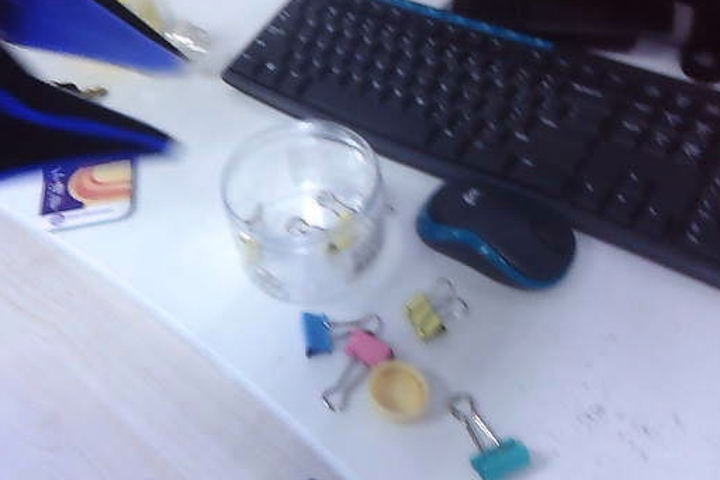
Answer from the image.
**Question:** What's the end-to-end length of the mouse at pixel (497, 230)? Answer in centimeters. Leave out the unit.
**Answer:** 9.3

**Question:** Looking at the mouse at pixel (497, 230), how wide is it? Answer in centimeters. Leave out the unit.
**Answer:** 5.4

